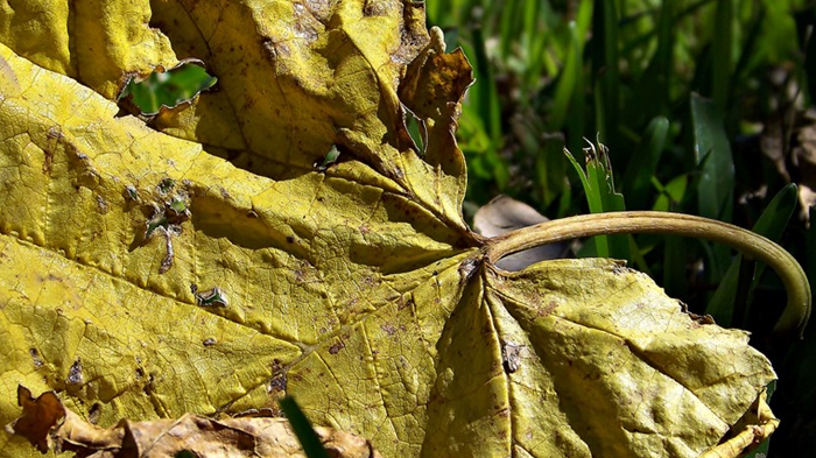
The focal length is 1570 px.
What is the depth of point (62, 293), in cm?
24.7
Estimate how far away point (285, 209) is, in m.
0.26
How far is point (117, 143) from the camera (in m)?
0.26
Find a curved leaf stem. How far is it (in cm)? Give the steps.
Location: (670, 227)
Edges: (489, 239), (803, 272)
Span in the image = √((803 − 489)² + (272 − 239)²) = 316 px
True span ≈ 5.2 cm
Depth = focal length × true span / span in the image = 1570 × 5.2 / 316 = 25.8 cm
